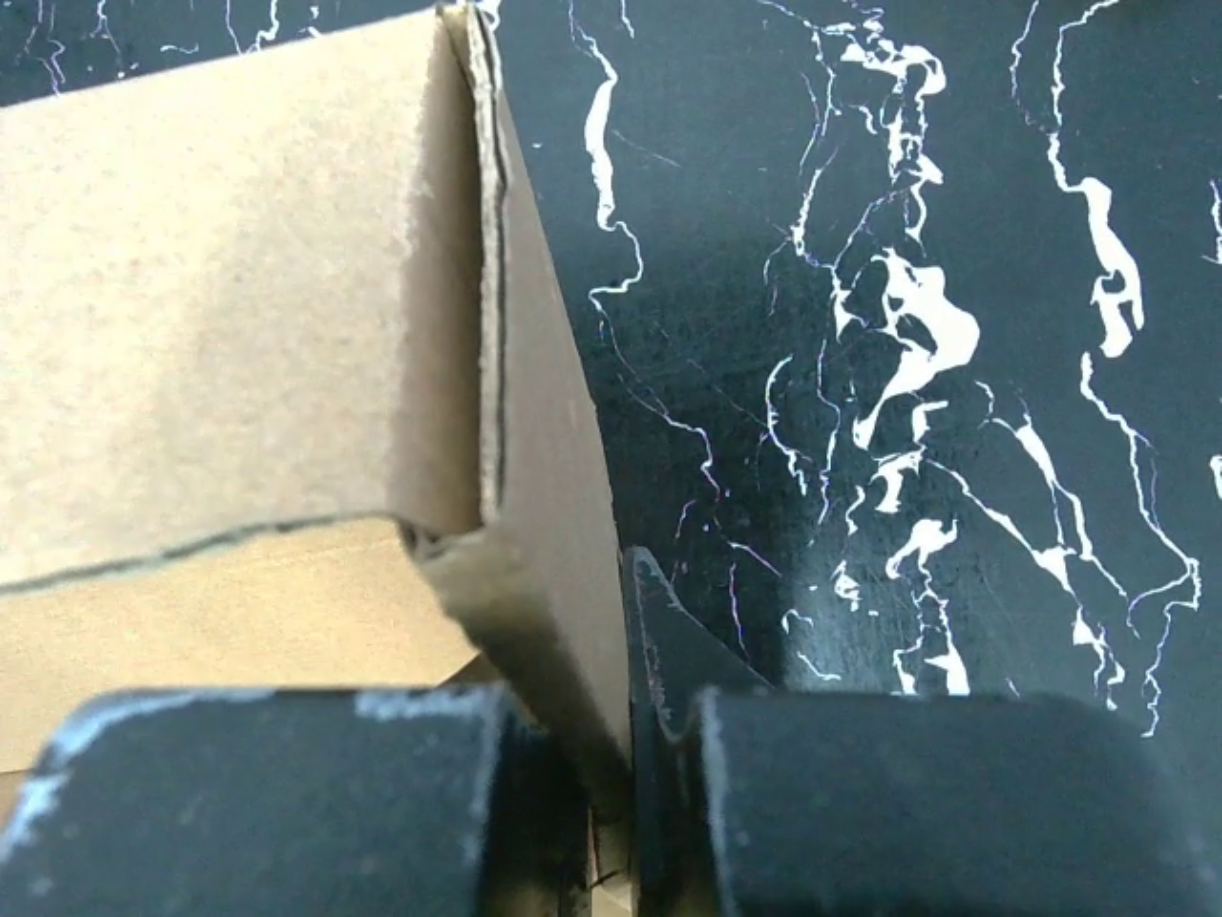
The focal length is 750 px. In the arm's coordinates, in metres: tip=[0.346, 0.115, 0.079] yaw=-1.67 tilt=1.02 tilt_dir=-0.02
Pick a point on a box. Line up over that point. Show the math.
Box: pixel (291, 371)
Going straight down, the gripper lands at: (609, 564)
Offset right in the image ~ -0.013 m
Offset up in the image ~ 0.015 m
Image right, in the arm's axes = (cos(yaw), sin(yaw)) = (cos(-1.67), sin(-1.67)) = (-0.099, -0.995)
Image up, in the arm's axes = (-sin(yaw), cos(yaw)) = (0.995, -0.099)
Move = offset right * image right + offset up * image up = -0.013 * (-0.099, -0.995) + 0.015 * (0.995, -0.099) = (0.016, 0.011) m
Goal = tip + move = (0.346, 0.115) + (0.016, 0.011) = (0.362, 0.126) m
Distance to move = sqrt(0.016**2 + 0.011**2) = 0.019 m
Lined up before the move (within 0.02 m)? 0.019 < 0.02, so yes
